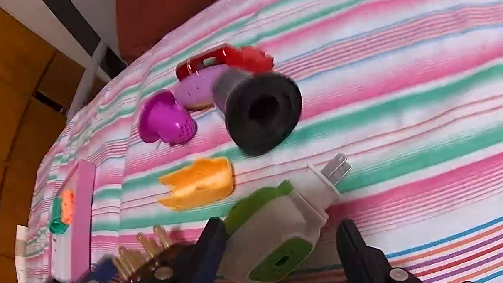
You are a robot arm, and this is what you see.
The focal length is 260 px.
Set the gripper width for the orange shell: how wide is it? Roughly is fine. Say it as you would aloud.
three centimetres
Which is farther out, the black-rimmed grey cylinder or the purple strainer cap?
the purple strainer cap
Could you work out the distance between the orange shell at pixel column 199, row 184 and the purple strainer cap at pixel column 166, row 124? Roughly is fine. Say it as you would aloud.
eight centimetres
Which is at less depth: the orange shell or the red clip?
the orange shell
